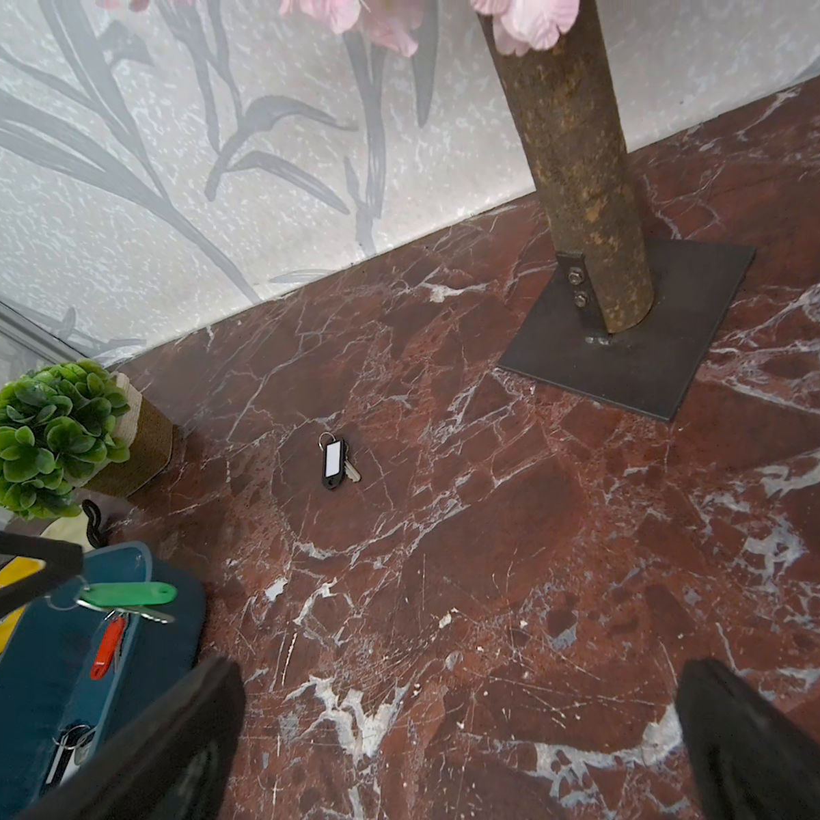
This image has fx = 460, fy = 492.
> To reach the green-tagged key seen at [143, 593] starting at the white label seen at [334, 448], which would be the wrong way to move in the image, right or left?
Right
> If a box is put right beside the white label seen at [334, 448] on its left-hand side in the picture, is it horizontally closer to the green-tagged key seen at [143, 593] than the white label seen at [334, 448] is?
Yes
